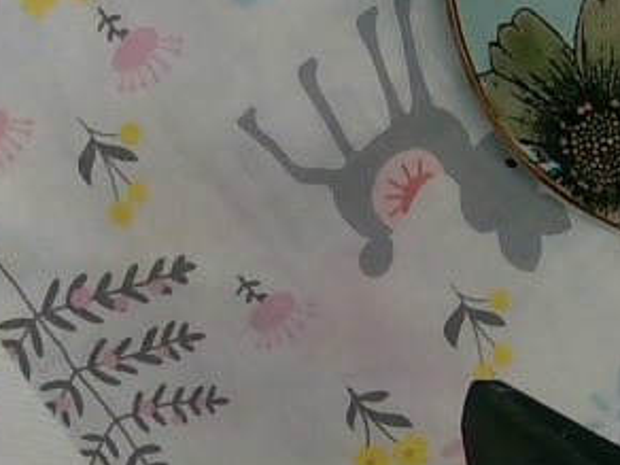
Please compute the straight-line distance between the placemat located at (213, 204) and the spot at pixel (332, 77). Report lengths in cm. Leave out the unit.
5.7

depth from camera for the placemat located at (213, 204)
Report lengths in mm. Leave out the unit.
281

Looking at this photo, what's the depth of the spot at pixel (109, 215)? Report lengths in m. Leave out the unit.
0.280

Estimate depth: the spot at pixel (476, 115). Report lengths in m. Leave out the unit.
0.285

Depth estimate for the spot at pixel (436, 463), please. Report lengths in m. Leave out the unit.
0.299

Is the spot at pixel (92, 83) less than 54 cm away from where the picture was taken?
Yes

